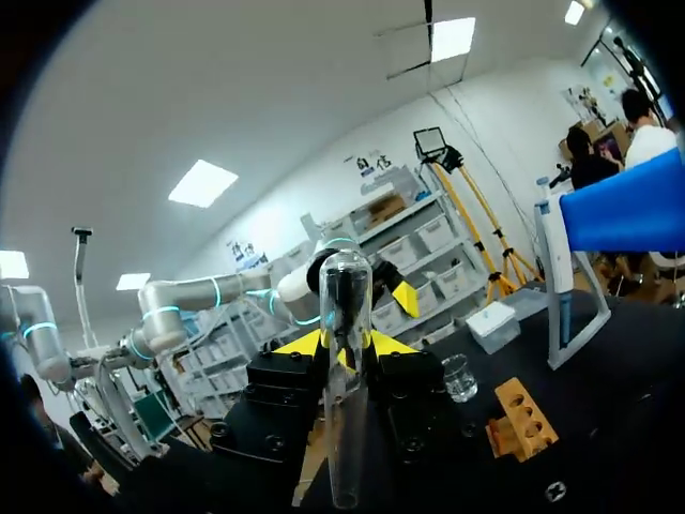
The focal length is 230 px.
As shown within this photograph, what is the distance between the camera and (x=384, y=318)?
1814 mm

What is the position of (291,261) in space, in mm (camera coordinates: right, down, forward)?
(-517, 109, 2084)

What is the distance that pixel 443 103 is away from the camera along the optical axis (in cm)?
218.8

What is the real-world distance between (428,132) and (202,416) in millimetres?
5094

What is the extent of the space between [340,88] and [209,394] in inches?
170.46

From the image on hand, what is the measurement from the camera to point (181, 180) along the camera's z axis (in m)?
1.67

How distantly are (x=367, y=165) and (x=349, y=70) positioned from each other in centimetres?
110.9

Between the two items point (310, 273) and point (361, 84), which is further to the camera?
point (361, 84)

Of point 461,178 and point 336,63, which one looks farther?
point 461,178

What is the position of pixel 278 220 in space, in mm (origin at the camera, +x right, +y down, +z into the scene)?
(-834, -370, 2682)

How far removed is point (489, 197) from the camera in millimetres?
2026

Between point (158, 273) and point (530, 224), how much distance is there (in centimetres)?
547.0

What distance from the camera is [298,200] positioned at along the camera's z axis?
2622 millimetres

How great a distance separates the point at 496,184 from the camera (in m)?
2.00

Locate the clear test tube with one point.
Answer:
[345,428]

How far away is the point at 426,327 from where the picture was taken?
1.95 metres

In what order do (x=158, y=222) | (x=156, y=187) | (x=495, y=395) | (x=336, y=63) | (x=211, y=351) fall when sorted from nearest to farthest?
1. (x=495, y=395)
2. (x=336, y=63)
3. (x=156, y=187)
4. (x=158, y=222)
5. (x=211, y=351)

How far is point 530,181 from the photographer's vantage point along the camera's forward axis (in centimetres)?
189.9
